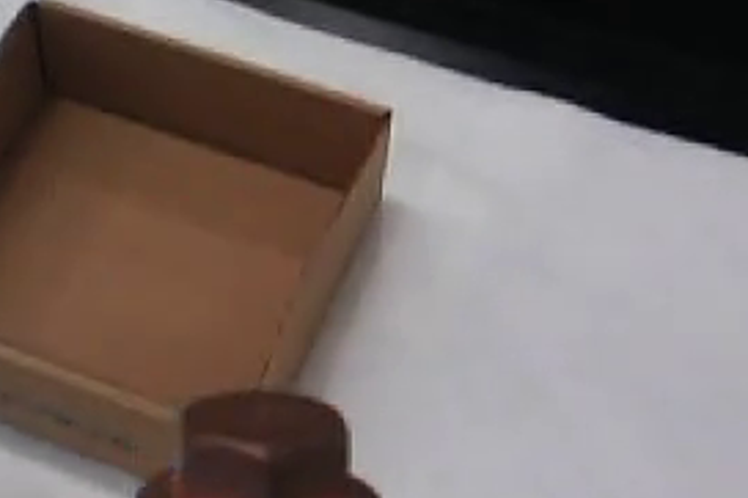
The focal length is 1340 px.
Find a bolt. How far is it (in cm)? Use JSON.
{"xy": [262, 480], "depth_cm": 10.1}
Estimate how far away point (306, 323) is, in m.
0.485
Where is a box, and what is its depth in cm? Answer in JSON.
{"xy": [125, 235], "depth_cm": 52.9}
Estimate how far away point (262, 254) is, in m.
0.525
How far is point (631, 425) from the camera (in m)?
0.488
